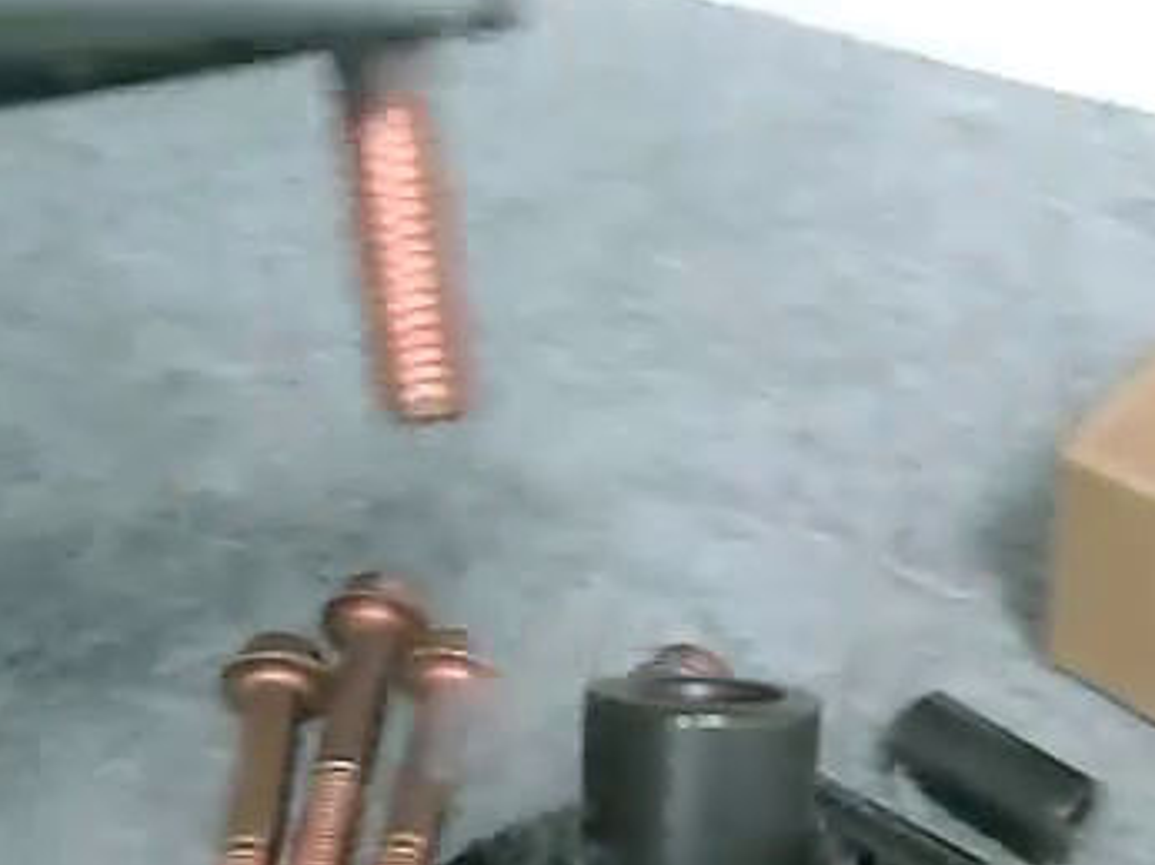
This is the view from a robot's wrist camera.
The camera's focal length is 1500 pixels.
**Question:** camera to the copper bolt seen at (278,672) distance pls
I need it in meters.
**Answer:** 0.280 m

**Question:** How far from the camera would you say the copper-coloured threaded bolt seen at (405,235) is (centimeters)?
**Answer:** 12.9 cm

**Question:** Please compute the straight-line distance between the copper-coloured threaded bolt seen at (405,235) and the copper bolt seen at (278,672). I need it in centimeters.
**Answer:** 17.0 cm

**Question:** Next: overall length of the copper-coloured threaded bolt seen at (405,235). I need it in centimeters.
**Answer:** 3.0 cm

